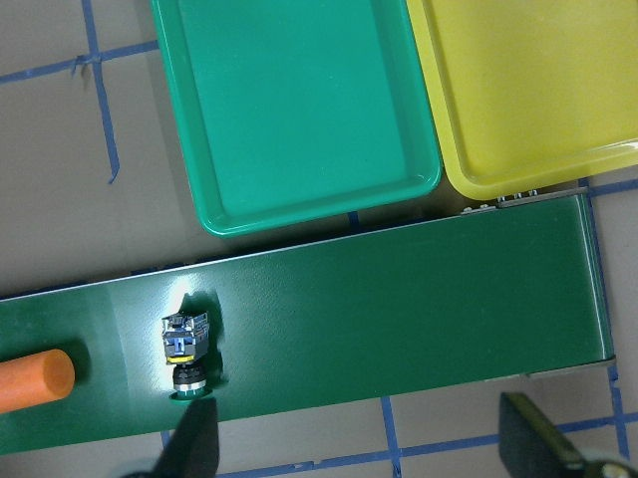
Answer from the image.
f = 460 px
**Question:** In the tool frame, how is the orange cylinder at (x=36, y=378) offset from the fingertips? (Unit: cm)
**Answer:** 26.5 centimeters left / 9.4 centimeters down / 24.0 centimeters forward

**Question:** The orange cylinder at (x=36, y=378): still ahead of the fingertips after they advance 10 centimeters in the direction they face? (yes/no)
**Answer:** yes

